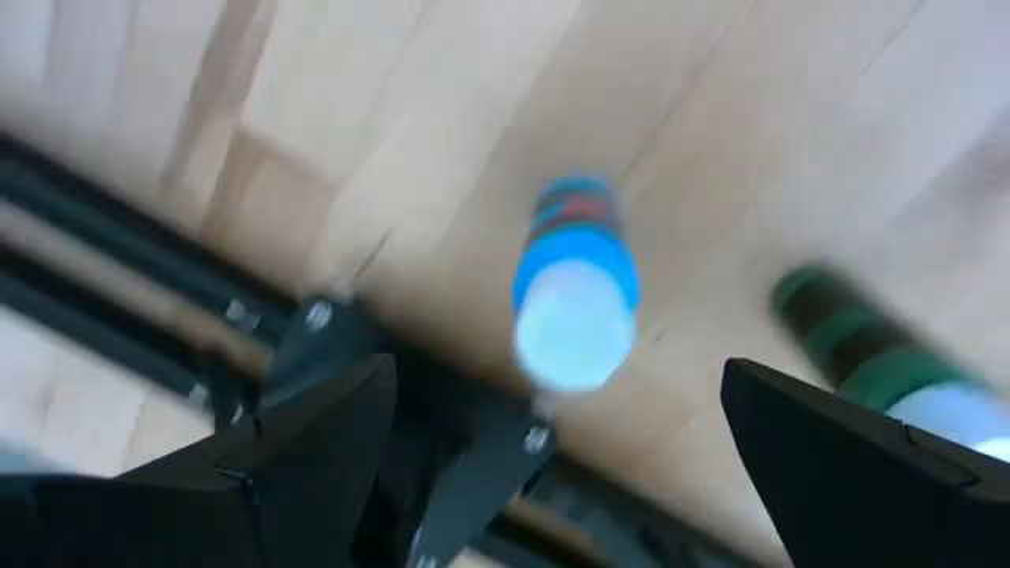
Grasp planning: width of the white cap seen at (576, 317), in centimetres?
About 2.8cm.

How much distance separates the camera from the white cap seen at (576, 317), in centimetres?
About 11.6cm.

